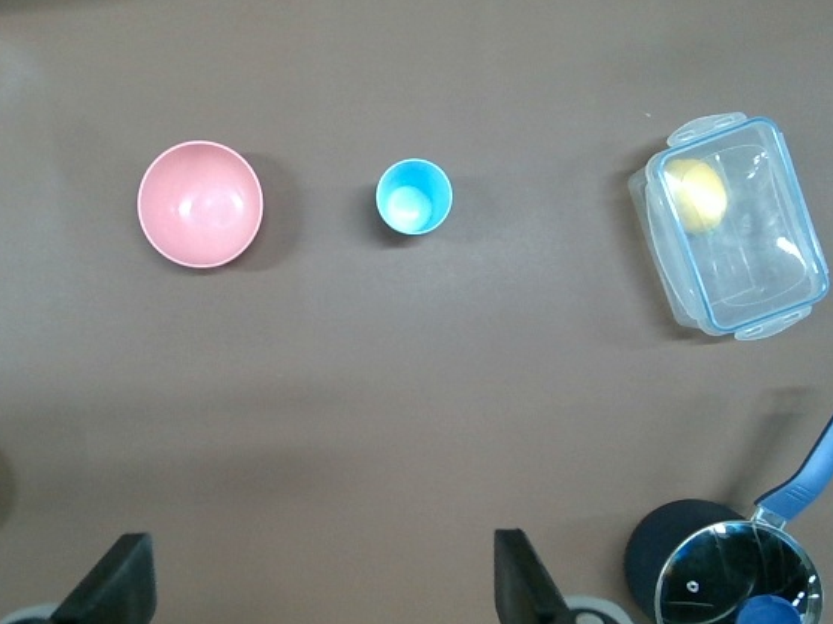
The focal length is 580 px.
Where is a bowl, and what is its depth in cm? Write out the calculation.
Position in the image: (200, 191)
Edge pixels: (200, 141), (200, 267)
Apparent size = 267 - 141 = 126 px
Physical size ~ 13.8 cm
Distance from the camera = focal length * physical size / apparent size = 580 * 13.8 / 126 = 63.5 cm
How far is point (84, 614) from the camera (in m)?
0.11
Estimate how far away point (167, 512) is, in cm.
68.5
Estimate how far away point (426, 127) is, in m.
0.66
